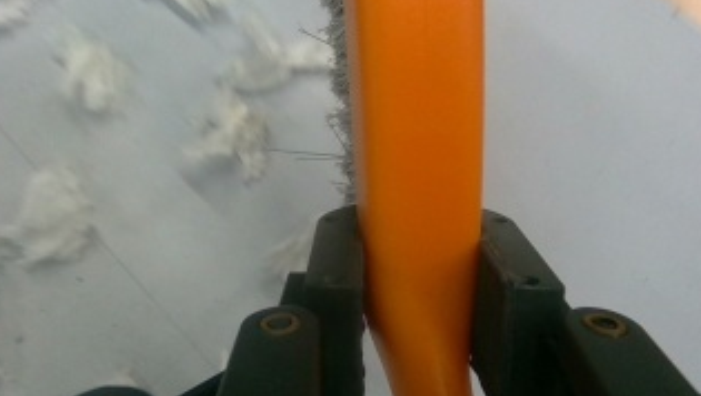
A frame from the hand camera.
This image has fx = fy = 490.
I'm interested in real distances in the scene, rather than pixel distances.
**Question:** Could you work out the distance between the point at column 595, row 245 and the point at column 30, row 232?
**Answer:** about 24.6 centimetres

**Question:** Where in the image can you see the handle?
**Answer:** column 419, row 176

